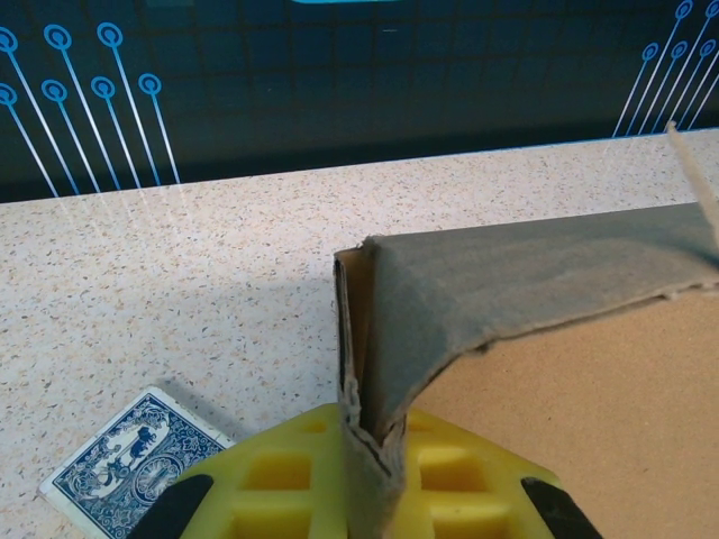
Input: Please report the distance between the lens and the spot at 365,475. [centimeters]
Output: roughly 6.1 centimeters
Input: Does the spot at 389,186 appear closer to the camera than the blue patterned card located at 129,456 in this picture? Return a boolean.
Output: false
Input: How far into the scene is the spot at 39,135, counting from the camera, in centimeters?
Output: roughly 37.1 centimeters
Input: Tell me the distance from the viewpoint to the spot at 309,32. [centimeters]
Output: roughly 37.0 centimeters
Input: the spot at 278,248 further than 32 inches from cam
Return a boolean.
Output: false
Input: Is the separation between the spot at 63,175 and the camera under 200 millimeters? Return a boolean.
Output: false
